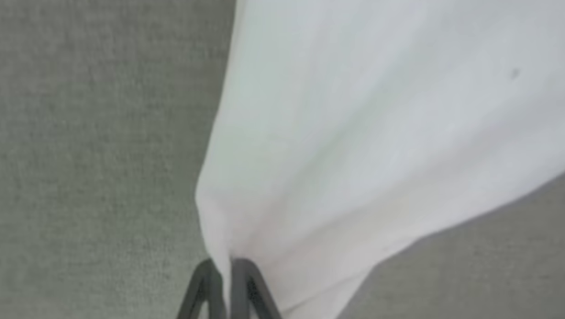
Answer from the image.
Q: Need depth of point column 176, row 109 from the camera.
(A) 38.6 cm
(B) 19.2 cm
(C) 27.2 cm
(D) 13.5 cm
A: (D) 13.5 cm
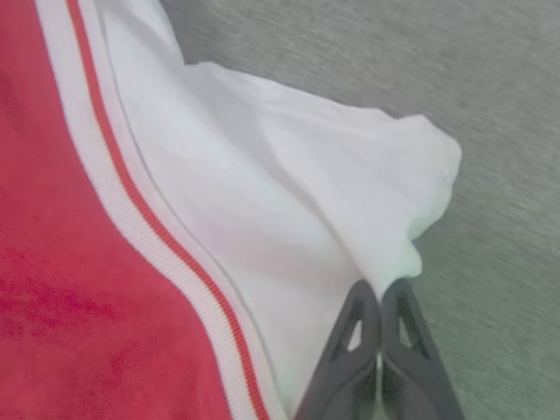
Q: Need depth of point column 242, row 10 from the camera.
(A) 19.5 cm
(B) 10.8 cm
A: (A) 19.5 cm
